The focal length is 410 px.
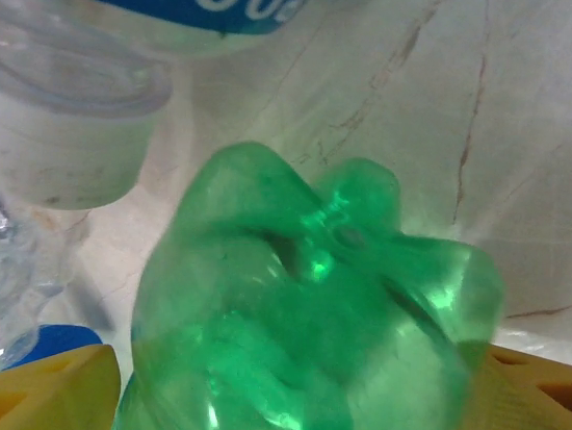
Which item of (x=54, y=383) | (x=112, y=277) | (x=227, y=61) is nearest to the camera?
(x=54, y=383)

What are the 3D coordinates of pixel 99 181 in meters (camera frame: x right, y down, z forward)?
(-0.032, -0.006, 0.069)

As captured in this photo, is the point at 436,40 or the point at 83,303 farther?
the point at 83,303

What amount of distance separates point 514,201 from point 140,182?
0.10m

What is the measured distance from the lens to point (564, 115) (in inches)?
3.00

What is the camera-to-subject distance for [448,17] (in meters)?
0.07

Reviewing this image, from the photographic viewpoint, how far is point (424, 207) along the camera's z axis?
0.09 m

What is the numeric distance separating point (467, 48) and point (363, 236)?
0.134ft

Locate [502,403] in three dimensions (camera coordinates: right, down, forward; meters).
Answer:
(0.038, 0.033, 0.072)

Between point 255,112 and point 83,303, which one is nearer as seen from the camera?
point 255,112

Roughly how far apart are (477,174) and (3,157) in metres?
0.09

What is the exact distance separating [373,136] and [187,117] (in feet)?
0.15

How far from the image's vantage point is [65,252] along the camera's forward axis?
0.481ft

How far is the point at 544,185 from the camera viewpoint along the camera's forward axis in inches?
3.26

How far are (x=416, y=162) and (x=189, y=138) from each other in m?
0.06

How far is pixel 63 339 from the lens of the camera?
0.14 m

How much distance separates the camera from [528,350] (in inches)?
3.96

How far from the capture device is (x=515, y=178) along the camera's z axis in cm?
8.4

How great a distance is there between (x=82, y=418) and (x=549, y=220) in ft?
0.33

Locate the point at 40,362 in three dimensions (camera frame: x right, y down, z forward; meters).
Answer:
(-0.049, 0.029, 0.079)

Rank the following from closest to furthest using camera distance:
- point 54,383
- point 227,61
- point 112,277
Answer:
point 54,383
point 227,61
point 112,277

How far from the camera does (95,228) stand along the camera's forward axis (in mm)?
135
